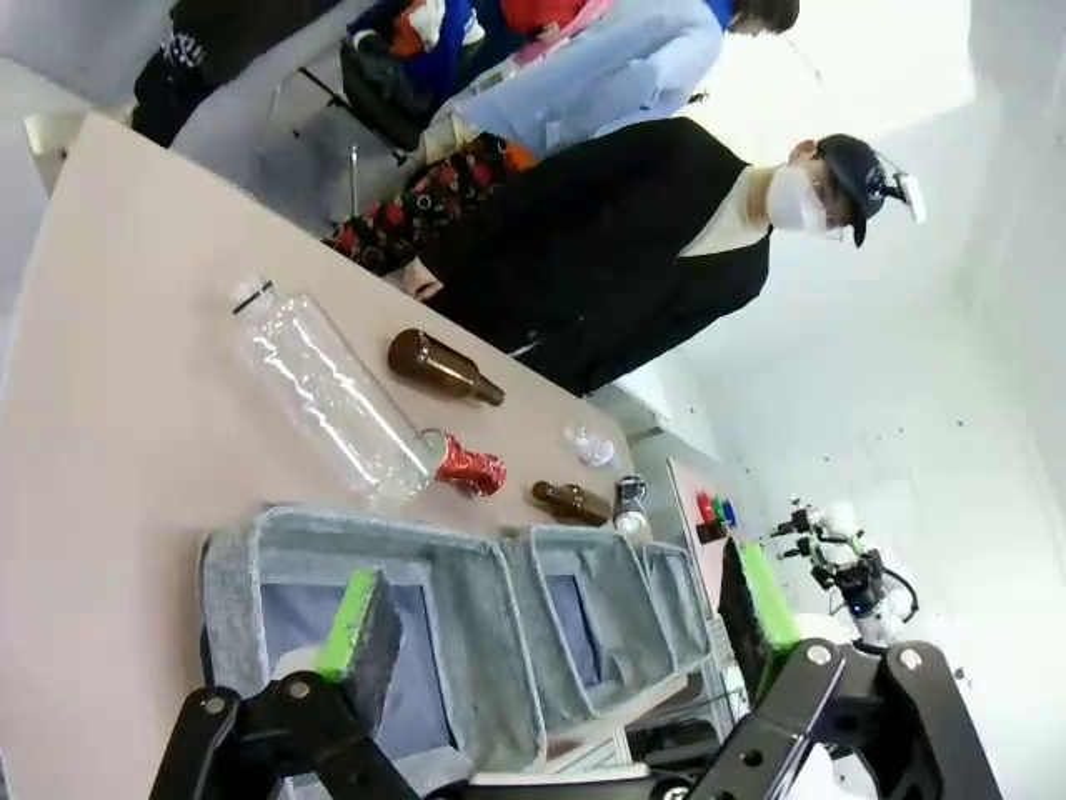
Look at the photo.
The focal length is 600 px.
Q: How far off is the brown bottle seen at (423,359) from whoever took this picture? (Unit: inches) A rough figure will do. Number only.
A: 26
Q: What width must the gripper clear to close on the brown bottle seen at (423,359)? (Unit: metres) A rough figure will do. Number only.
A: 0.05
